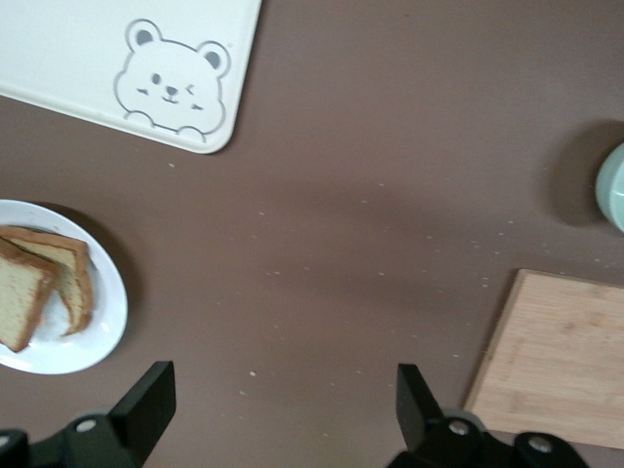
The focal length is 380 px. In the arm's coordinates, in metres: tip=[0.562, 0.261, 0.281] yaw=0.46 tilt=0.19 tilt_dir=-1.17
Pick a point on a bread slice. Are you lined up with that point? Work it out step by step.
Bread slice: pixel (29, 277)
Spot straight below the gripper: (304, 212)
Offset right in the image ≈ -0.288 m
Offset up in the image ≈ -0.050 m
Image right, in the arm's axes = (cos(yaw), sin(yaw)) = (cos(0.46), sin(0.46)) = (0.896, 0.444)
Image up, in the arm's axes = (-sin(yaw), cos(yaw)) = (-0.444, 0.896)
Move = offset right × image right + offset up × image up = -0.288 × (0.896, 0.444) + (-0.050) × (-0.444, 0.896) = (-0.236, -0.173) m
Target = tip + move = (0.562, 0.261) + (-0.236, -0.173) = (0.326, 0.088) m
Distance to move = √((-0.236)² + (-0.173)²) = 0.293 m
Lined up (within 0.02 m)? 0.293 ≥ 0.02, so no
